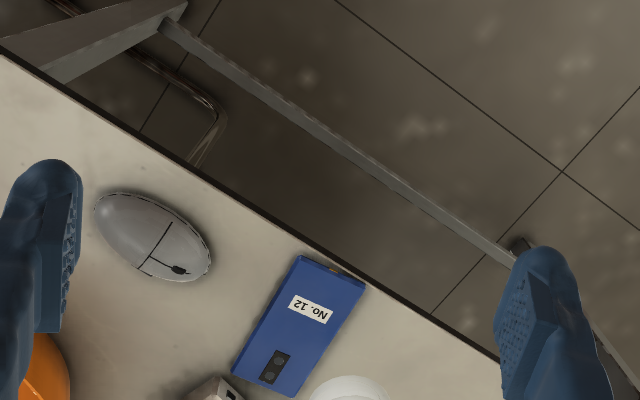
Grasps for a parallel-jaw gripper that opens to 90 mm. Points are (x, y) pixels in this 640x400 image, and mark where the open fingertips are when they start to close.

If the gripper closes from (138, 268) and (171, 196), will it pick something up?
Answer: Yes

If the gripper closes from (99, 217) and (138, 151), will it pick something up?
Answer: No

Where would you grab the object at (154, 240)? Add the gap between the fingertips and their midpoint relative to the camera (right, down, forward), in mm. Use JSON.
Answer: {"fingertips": [[132, 267], [176, 199]], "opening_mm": 81, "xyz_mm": [-146, 30, 518]}

